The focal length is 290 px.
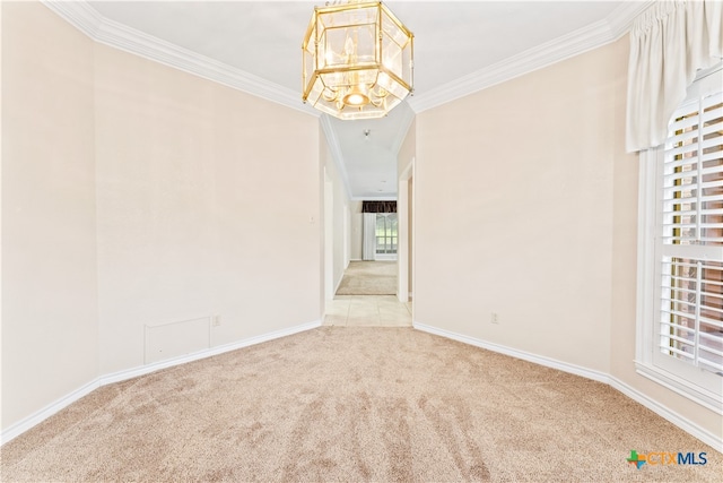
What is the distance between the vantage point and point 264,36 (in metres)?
2.28

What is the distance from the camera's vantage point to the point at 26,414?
168 centimetres

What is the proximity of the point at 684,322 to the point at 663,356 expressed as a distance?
0.24 meters

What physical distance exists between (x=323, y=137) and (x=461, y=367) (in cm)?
324

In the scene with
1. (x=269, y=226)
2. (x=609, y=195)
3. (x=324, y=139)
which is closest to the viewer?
(x=609, y=195)

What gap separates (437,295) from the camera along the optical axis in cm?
334

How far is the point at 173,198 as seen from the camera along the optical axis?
8.16 feet

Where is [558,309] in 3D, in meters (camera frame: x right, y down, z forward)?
(1.66, 0.57, 2.42)

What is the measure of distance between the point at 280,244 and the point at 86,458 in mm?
2123

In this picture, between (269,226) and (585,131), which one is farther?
(269,226)

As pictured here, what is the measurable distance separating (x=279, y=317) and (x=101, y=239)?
5.64ft

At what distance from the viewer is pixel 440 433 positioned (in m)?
1.63

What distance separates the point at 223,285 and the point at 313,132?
2032mm

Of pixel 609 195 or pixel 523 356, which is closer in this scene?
pixel 609 195

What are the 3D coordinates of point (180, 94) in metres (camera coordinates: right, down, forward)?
(-1.59, -1.29, 2.52)

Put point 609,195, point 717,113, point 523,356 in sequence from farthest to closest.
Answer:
1. point 523,356
2. point 609,195
3. point 717,113

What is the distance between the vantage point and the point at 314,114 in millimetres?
3475

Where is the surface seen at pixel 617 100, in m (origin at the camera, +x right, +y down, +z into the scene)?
(1.86, -1.03, 2.10)

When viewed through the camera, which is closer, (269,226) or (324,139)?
(269,226)

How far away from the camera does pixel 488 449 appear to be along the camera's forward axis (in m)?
1.51

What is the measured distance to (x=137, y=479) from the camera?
1340 millimetres

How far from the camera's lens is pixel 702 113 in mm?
1613

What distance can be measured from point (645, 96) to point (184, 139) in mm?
3429
